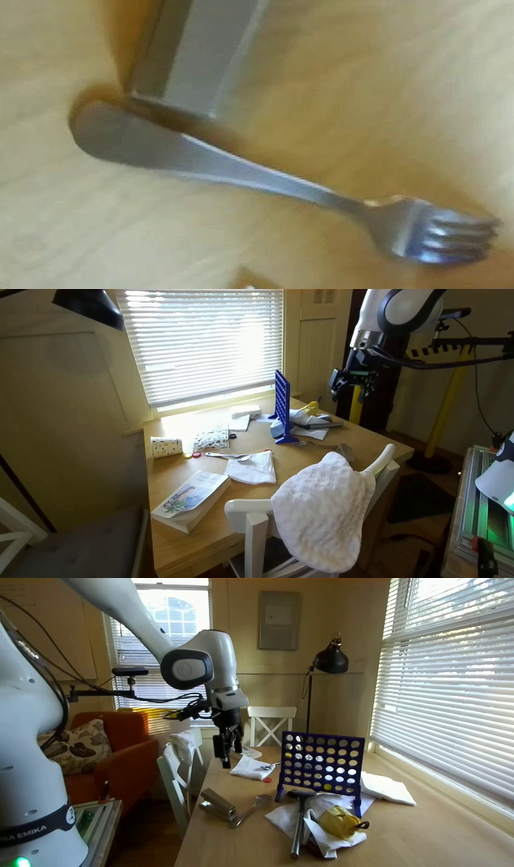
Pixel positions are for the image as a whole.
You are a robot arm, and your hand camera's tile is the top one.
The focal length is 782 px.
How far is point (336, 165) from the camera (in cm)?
36.0
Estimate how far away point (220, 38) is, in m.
0.28
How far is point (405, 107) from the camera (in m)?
0.35
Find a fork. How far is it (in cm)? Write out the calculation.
Pixel: (269, 180)
Edges: (76, 112), (489, 251)
Apparent size = √((489 − 76)² + (251 − 112)²) = 436 px
Real size ≈ 20.8 cm
Distance = focal length × real size / apparent size = 782 × 20.8 / 436 = 37.3 cm
